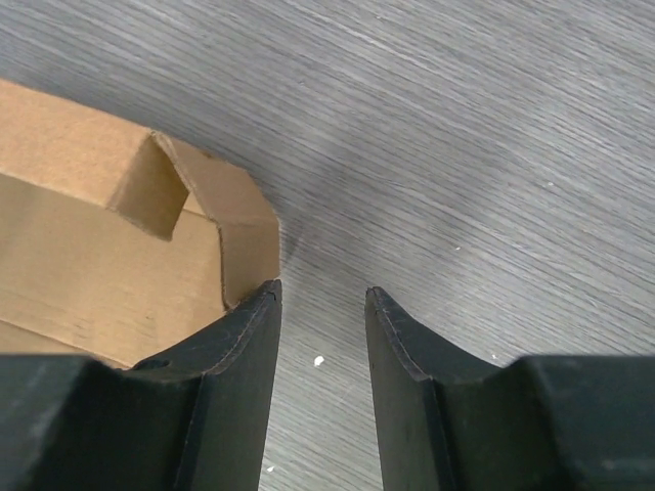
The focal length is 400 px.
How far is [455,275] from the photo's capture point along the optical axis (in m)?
0.183

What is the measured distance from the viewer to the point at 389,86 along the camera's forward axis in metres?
0.178

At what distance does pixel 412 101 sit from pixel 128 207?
12.7cm

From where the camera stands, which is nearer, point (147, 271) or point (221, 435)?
point (221, 435)

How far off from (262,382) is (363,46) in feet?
0.483

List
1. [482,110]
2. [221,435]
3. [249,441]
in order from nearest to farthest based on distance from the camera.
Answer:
1. [221,435]
2. [249,441]
3. [482,110]

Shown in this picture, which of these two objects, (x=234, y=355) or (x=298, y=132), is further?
(x=298, y=132)

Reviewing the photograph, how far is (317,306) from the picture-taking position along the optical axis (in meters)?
0.190

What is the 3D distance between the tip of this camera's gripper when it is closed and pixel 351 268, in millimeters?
40

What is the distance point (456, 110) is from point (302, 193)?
7.8 centimetres

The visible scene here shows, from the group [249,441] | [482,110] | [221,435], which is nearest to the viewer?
[221,435]

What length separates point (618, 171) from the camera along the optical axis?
17.3 centimetres

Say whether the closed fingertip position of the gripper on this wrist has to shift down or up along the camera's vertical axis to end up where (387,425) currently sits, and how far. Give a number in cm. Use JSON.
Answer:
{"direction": "down", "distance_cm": 2.4}

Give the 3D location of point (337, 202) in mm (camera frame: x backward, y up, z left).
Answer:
(-185, 20, -4)

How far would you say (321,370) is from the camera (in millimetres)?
193

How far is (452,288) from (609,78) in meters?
0.112

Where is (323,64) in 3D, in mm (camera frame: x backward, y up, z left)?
(-180, 81, 2)

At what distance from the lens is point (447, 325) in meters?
0.185

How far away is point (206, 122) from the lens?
0.187m

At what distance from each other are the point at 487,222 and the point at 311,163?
8.4cm

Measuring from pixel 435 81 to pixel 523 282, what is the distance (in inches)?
3.88

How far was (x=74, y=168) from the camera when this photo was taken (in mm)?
106

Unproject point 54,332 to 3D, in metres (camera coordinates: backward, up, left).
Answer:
(-0.202, -0.045, 0.140)

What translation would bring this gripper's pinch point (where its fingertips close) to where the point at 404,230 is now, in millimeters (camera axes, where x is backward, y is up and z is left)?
(-34, 25, -37)

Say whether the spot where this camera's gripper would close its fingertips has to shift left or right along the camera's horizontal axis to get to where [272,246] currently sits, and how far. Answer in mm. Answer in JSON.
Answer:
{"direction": "left", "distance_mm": 20}

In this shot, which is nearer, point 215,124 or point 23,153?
point 23,153

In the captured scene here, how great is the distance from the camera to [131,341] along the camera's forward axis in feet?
0.651
